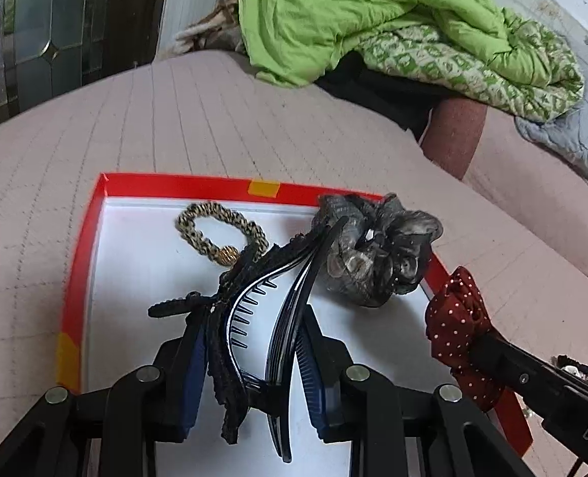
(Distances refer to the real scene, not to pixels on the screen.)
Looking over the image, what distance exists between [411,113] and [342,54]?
0.636 feet

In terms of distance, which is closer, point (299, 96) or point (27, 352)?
point (27, 352)

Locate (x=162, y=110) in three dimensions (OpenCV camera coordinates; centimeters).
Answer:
(-16.4, -16.5, 34.8)

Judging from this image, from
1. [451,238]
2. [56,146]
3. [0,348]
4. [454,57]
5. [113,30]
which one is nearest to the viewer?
[0,348]

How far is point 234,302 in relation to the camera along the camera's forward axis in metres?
0.113

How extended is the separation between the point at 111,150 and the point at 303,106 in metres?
0.331

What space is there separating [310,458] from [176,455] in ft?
0.217

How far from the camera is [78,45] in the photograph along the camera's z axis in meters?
0.555

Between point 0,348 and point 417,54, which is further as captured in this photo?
point 417,54

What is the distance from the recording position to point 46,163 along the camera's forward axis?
0.216 metres

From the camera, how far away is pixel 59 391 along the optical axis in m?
0.056

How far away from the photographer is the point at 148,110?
13.45 inches

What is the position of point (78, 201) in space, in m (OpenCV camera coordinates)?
(-0.165, -0.029, 0.198)

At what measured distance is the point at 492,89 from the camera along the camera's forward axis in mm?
494

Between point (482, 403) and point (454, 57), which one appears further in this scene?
point (454, 57)

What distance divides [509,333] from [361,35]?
23.47 inches

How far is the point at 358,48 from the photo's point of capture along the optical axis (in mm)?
558

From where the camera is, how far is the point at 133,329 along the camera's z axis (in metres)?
0.146

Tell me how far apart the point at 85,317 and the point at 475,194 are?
63.1cm

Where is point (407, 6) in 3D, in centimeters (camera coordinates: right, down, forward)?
(26.5, -49.3, 50.2)

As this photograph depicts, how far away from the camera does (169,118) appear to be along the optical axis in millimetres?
338

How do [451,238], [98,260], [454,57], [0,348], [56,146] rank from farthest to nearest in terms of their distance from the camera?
1. [454,57]
2. [451,238]
3. [56,146]
4. [98,260]
5. [0,348]
